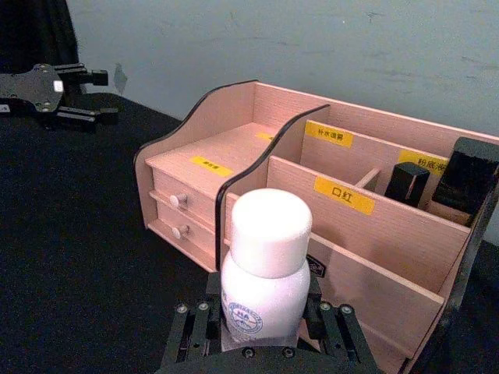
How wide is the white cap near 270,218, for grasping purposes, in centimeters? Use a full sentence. The white cap near 270,218 measures 3.0 cm across.
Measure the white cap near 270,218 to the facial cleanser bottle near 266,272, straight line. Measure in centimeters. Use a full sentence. In the real scene, the white cap near 270,218 and the facial cleanser bottle near 266,272 are separated by 2.2 cm, point to point.
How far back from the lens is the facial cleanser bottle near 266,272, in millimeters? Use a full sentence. The range from the camera to the facial cleanser bottle near 266,272 is 121 mm.
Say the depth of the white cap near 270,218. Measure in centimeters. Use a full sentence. In this image, the depth of the white cap near 270,218 is roughly 11.7 cm.
